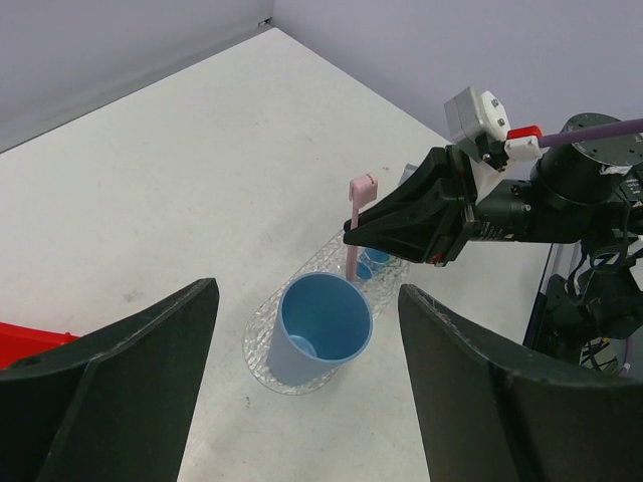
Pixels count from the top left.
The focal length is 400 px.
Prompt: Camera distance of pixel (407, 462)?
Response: Its depth is about 42.9 centimeters.

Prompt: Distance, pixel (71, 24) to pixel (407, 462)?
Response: About 67.7 centimeters, straight-line.

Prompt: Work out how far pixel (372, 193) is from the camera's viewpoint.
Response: It's 34.1 centimeters away.

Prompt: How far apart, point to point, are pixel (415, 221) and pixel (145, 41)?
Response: Roughly 55.8 centimeters.

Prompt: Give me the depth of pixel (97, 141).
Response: Approximately 54.0 centimeters.

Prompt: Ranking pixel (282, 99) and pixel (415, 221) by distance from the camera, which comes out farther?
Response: Pixel (282, 99) is the more distant one.

